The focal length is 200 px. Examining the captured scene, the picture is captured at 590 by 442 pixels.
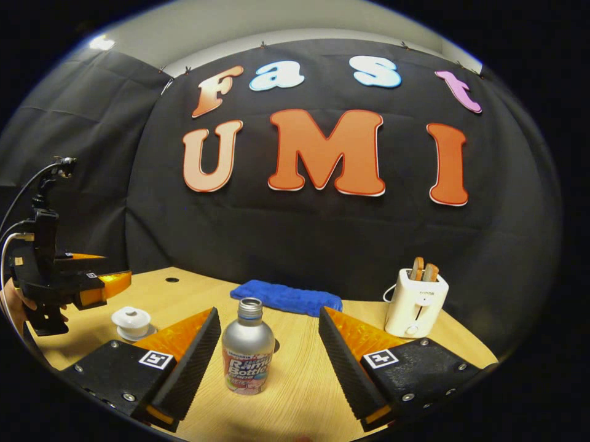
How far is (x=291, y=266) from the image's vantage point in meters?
0.563

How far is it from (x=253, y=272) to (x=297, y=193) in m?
0.307

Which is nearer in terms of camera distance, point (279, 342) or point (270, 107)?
point (279, 342)

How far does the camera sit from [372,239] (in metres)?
0.503

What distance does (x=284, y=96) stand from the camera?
538 mm

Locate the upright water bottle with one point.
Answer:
(247, 356)

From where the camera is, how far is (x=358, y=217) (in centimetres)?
50.6

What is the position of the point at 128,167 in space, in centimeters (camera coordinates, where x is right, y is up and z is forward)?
(-75.5, 29.7, 63.6)

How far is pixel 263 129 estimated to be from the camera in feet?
1.803

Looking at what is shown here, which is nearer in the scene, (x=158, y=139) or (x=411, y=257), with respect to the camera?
(x=411, y=257)

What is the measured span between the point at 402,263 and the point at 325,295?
244 millimetres

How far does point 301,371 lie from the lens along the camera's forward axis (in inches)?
9.24

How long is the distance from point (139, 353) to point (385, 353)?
122 mm

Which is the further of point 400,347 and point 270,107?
point 270,107

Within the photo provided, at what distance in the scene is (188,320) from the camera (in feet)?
0.353

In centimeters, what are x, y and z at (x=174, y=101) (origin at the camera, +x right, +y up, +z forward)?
(-56.1, 68.7, 66.3)

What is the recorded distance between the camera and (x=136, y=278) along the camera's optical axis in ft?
1.586

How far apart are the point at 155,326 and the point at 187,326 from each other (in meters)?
0.326
